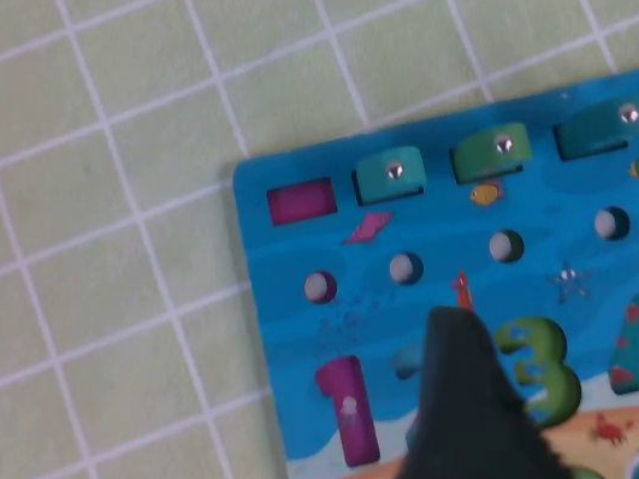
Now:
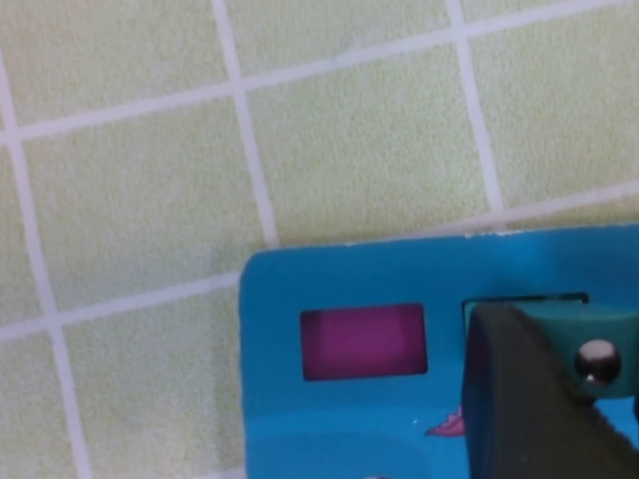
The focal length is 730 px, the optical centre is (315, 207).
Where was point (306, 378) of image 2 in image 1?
[274, 224]
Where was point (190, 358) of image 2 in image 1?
[213, 225]
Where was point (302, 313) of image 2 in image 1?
[267, 191]
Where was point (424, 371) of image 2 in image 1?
[336, 211]
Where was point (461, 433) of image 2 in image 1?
[359, 241]
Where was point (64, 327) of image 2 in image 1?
[144, 220]
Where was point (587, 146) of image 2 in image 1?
[408, 81]
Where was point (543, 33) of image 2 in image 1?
[376, 25]
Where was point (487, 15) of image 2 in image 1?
[345, 20]
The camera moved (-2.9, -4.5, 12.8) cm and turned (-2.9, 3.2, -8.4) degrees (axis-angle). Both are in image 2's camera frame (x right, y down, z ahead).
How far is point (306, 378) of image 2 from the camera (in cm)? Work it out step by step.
In image 1: (274, 224)
Lens distortion: small
Corrected for the turn = (274, 224) rotated by (2.9, -3.2, 8.4) degrees = (234, 178)
Parallax in y = 178 - 378 = -200 px
Pixels from centre = 178 - 207 = -29 px
Depth = (focal length * move down - pixels from centre * move ahead) / parallax = (730 * (-4.5) - (-29) * 12.8) / (-200) = (-3285 - (-371.2)) / (-200) = -2913.8 / (-200) = 14.6 cm
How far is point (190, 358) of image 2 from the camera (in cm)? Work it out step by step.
In image 1: (213, 225)
Lens distortion: small
Corrected for the turn = (213, 225) rotated by (2.9, -3.2, 8.4) degrees = (172, 170)
Parallax in y = 170 - 358 = -188 px
Pixels from centre = 170 - 207 = -37 px
Depth = (focal length * move down - pixels from centre * move ahead) / parallax = (730 * (-4.5) - (-37) * 12.8) / (-188) = (-3285 - (-473.6)) / (-188) = -2811.4 / (-188) = 15.0 cm
